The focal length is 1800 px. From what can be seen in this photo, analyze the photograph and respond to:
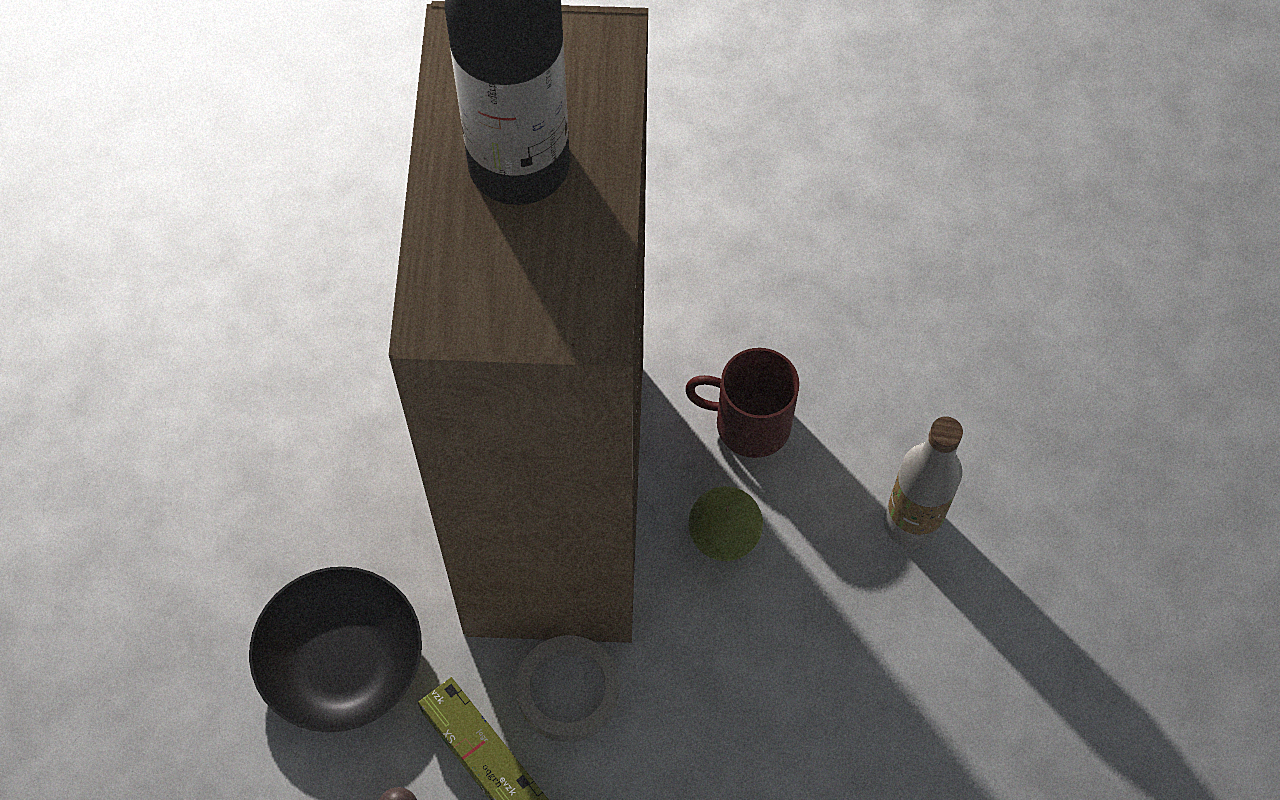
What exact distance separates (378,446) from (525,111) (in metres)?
0.78

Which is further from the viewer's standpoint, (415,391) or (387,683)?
(387,683)

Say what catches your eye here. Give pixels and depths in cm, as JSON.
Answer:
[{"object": "bowl", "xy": [335, 649], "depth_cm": 182.6}, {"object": "bottle", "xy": [925, 486], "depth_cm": 174.7}]

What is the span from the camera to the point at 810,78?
2.14m

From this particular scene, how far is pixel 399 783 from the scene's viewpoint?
177.2cm

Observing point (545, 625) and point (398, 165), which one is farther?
point (398, 165)

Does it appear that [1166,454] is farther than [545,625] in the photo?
Yes

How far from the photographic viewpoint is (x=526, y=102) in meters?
1.21

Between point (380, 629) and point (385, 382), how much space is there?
0.28 metres

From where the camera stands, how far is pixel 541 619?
1.78m

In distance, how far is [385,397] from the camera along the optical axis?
195.3cm

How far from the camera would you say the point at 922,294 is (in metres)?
2.01

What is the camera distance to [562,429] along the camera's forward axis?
136.7 cm

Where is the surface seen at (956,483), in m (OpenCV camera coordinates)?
(0.309, 0.082, 1.756)

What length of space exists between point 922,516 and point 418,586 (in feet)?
1.71

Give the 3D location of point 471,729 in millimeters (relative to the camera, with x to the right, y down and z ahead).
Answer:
(-164, 321, 1753)

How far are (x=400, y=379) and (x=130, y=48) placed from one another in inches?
40.91

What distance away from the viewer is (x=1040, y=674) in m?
1.82
